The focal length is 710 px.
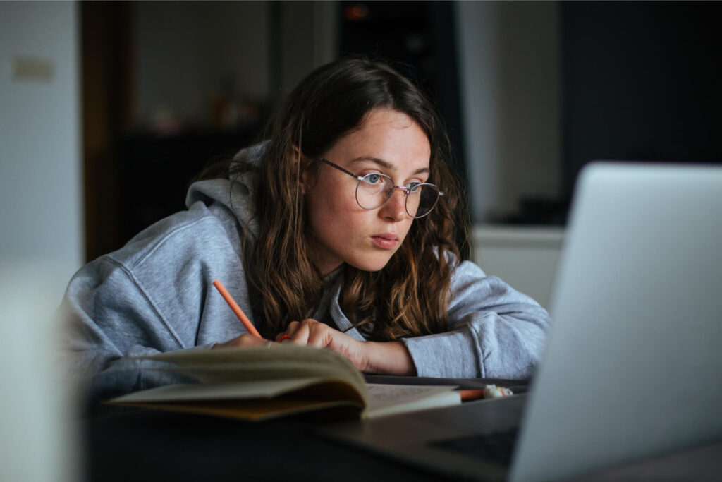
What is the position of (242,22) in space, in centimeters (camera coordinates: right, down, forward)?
(-82, -153, 498)

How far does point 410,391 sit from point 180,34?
502 cm

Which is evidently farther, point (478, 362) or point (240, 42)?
point (240, 42)

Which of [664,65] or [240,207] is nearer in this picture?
[240,207]

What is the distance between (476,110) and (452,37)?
1.27 ft

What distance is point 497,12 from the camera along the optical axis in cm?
362

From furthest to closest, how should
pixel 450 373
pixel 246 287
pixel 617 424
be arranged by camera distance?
pixel 246 287
pixel 450 373
pixel 617 424

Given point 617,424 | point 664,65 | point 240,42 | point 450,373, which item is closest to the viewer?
point 617,424

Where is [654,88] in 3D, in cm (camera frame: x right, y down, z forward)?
(125, -65, 305)

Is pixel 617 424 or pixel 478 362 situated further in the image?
pixel 478 362

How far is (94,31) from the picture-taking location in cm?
524

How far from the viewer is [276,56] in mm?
4578

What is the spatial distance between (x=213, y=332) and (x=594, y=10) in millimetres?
2734

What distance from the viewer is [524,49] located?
3541 mm

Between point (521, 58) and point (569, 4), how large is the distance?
36cm

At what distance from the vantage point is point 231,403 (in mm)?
600

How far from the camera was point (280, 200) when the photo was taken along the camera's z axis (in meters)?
1.27

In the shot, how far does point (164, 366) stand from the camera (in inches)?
35.7

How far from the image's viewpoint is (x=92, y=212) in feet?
17.5

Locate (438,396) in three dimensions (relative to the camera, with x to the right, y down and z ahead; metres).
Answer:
(0.07, 0.15, 0.67)

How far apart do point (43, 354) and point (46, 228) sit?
280cm

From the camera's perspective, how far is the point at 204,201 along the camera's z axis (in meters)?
1.36

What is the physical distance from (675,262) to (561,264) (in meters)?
0.11
